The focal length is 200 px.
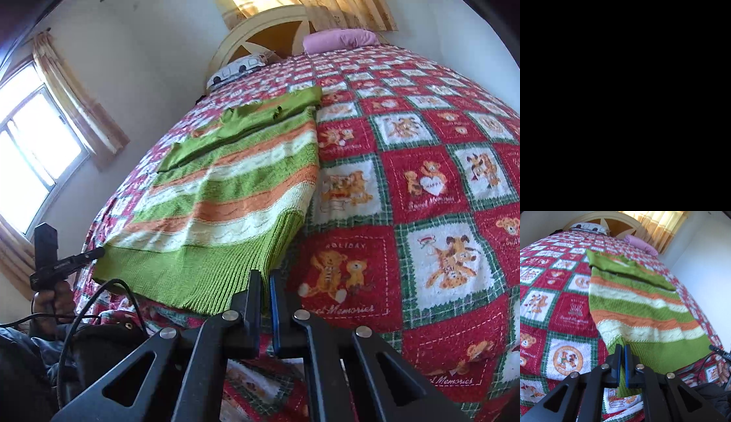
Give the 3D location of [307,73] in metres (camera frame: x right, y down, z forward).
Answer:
(0.190, -0.564, 0.658)

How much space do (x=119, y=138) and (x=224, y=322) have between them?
6.610 ft

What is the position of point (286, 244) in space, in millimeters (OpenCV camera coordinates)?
(19, 24, 141)

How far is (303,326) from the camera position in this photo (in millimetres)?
67

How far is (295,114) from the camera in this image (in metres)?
0.344

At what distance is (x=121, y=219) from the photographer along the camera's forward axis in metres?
0.479

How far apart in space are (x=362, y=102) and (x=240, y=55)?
1890 mm

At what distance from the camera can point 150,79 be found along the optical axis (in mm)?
1781

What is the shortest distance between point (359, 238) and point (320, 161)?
0.119 m

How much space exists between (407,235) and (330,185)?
9.7 cm

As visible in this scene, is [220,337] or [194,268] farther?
[194,268]

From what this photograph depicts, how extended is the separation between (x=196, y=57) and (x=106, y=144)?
51.49 inches

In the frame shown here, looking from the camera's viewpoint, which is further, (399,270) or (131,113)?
(131,113)

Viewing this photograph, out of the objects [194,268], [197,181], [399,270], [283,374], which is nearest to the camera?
[399,270]

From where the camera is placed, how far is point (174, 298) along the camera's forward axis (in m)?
0.181

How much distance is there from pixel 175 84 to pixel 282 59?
1278mm

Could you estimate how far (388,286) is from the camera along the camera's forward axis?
0.111 meters

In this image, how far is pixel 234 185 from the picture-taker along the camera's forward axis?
10.98 inches

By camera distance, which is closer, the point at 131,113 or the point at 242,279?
the point at 242,279

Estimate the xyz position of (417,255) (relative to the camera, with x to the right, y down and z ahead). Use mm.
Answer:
(117, 32, 114)

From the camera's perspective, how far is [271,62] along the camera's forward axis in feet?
4.560

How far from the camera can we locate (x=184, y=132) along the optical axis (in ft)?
2.541

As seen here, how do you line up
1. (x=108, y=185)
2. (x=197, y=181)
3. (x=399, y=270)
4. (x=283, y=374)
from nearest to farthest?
(x=399, y=270)
(x=283, y=374)
(x=197, y=181)
(x=108, y=185)
